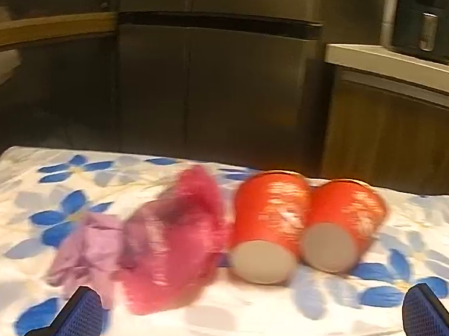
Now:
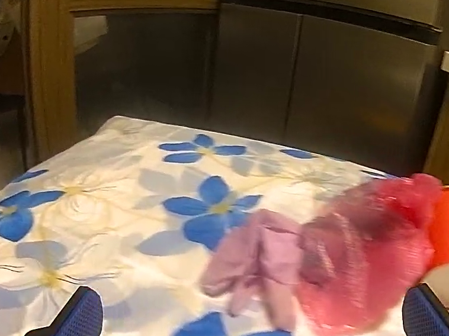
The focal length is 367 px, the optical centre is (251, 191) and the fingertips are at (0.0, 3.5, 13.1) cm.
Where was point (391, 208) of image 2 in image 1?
[183, 197]
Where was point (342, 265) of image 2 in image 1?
[146, 251]
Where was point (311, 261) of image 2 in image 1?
[125, 250]
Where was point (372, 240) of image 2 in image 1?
[171, 227]
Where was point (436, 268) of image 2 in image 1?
[236, 247]
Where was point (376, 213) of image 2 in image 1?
[172, 203]
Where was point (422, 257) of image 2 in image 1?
[211, 237]
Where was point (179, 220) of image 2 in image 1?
[41, 229]
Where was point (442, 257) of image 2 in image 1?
[241, 237]
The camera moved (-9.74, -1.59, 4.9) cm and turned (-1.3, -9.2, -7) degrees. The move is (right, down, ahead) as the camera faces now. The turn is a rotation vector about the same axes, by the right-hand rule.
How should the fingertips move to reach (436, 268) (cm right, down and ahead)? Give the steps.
In image 1: (236, 247)
Lens distortion: too large to triangulate
Depth by eye: about 22.4 cm
Right of the camera: about 12.6 cm
Down from the camera: about 5.3 cm
From the fingertips = (right, down, depth) - fingertips = (12.6, 5.3, 22.4) - (0.0, 3.5, 13.1) = (12.6, 1.8, 9.3) cm
Between the fingers? no
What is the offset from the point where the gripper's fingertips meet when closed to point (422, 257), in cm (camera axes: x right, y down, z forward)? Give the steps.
In image 1: (211, 237)
Lens distortion: too large to triangulate
Depth by eye: about 21.2 cm
Right of the camera: about 10.8 cm
Down from the camera: about 4.2 cm
From the fingertips = (right, down, depth) - fingertips = (10.8, 4.2, 21.2) - (0.0, 3.5, 13.1) = (10.8, 0.7, 8.1) cm
Between the fingers? no
